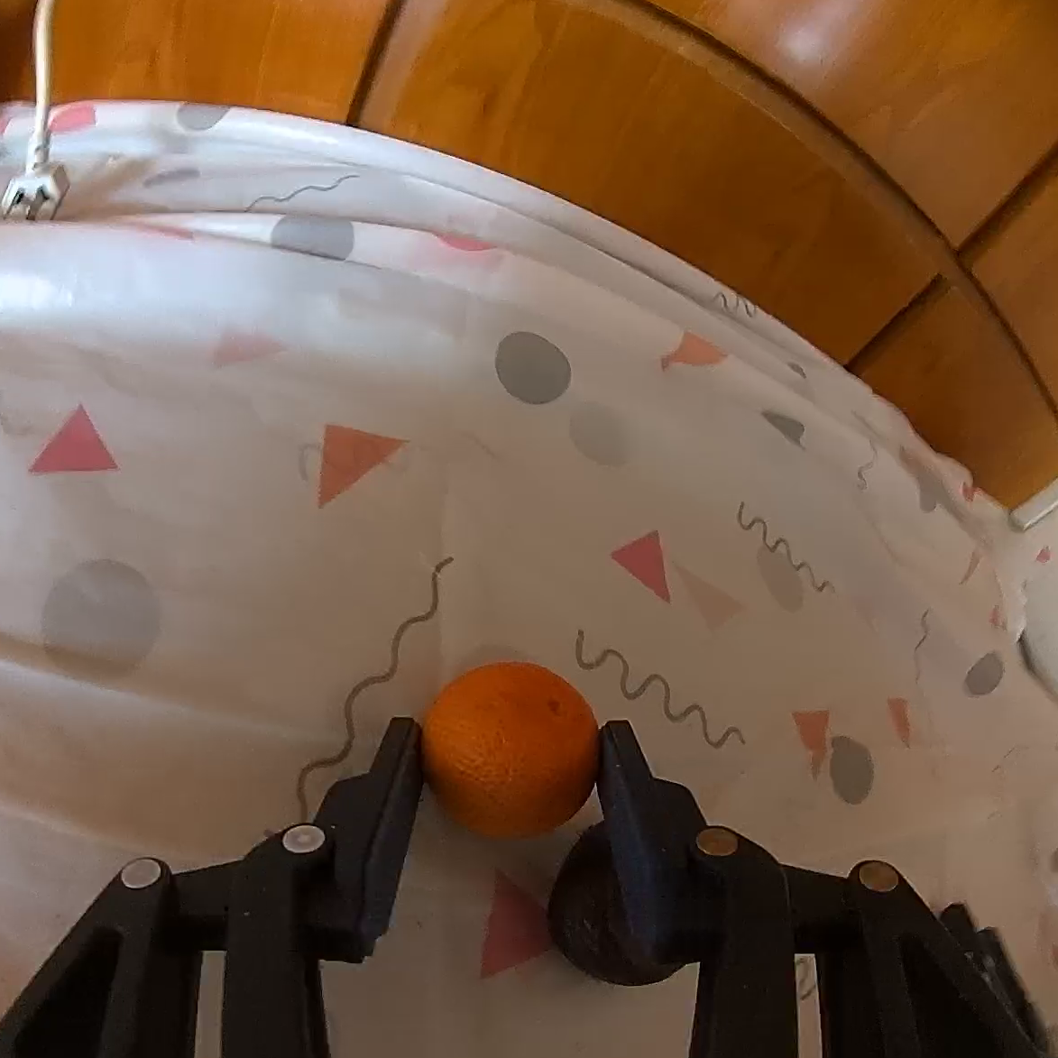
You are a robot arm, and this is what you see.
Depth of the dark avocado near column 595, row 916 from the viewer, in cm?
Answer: 10.5 centimeters
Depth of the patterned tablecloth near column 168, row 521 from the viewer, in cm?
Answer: 12.1 centimeters
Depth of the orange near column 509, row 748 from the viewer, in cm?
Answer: 10.3 centimeters
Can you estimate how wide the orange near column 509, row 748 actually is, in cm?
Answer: 3.6 centimeters
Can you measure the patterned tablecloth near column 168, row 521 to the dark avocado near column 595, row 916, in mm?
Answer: 138 millimeters
